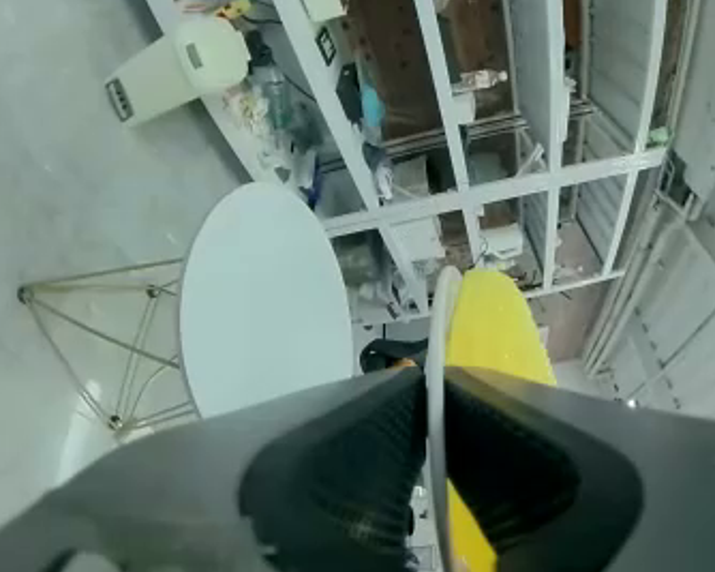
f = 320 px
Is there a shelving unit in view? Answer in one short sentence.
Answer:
Yes, there is a shelving unit with items on it.
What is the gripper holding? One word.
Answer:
Plate
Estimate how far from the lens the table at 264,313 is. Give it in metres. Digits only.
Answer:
0.55
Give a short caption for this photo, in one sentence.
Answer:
A gripper holds a thin, pale object edge-on near a white round table and cluttered shelves.
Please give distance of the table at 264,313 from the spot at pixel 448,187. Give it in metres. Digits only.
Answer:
1.63
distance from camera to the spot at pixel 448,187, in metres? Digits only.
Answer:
1.87
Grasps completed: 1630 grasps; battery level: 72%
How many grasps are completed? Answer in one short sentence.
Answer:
1630 grasps have been completed.
